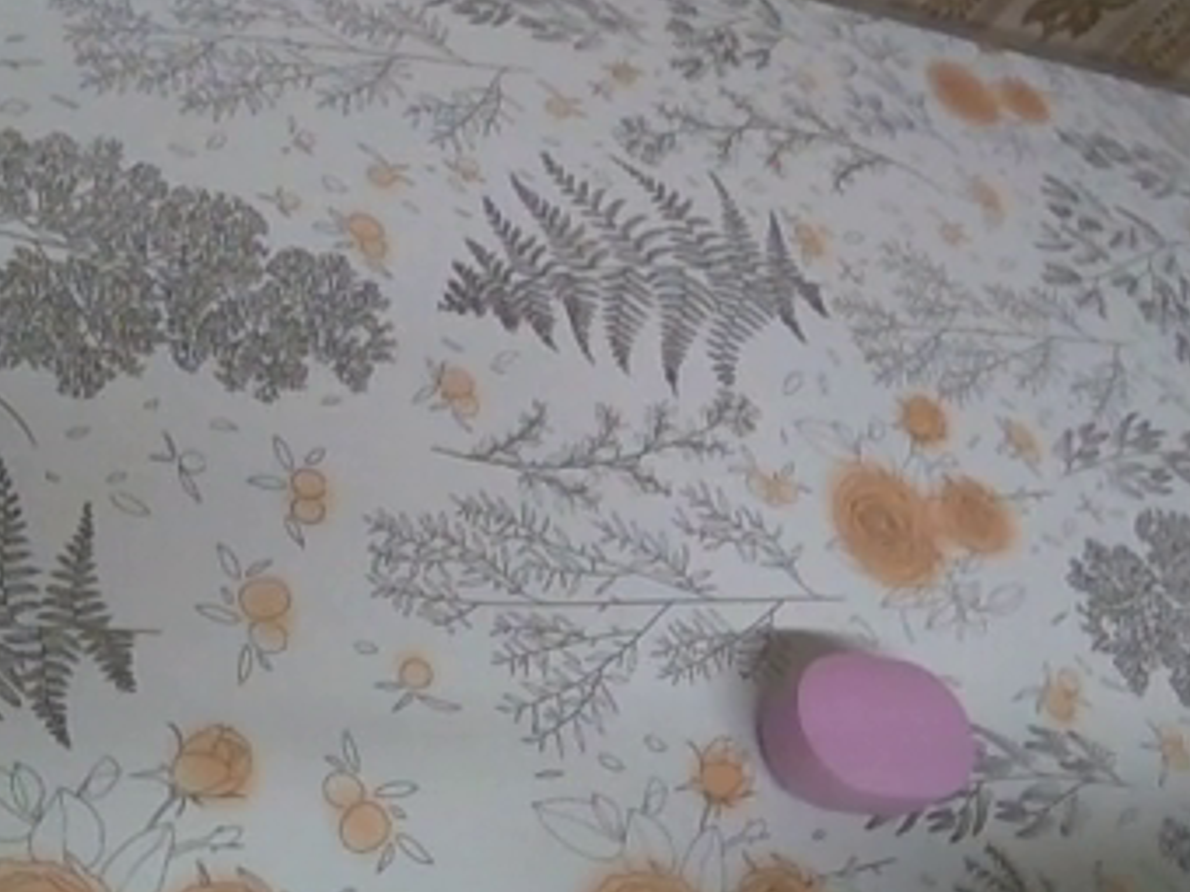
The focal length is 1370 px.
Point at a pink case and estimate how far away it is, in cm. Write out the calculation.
Pixel: (866, 736)
Endpoints: (761, 732), (971, 732)
Apparent span = 971 - 761 = 210 px
True span: about 6.1 cm
Depth = focal length * true span / apparent span = 1370 * 6.1 / 210 = 39.8 cm
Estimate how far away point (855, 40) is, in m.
0.61
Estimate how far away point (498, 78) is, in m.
0.50
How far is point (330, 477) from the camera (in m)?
0.37
